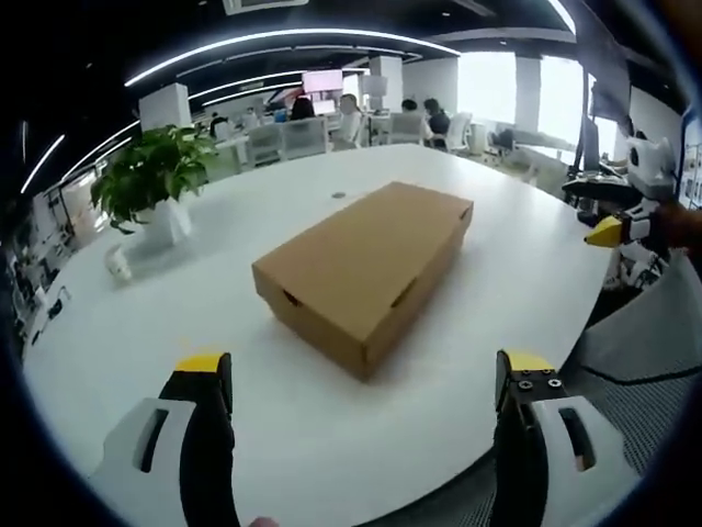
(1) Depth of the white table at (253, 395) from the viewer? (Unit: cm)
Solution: 19.8 cm
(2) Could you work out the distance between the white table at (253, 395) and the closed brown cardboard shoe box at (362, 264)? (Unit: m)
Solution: 0.186 m
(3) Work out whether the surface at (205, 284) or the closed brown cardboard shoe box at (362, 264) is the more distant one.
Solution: the surface at (205, 284)
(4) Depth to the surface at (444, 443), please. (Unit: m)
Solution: 0.152 m
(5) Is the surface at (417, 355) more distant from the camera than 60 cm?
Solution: no
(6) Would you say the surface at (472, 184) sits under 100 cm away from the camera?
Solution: yes
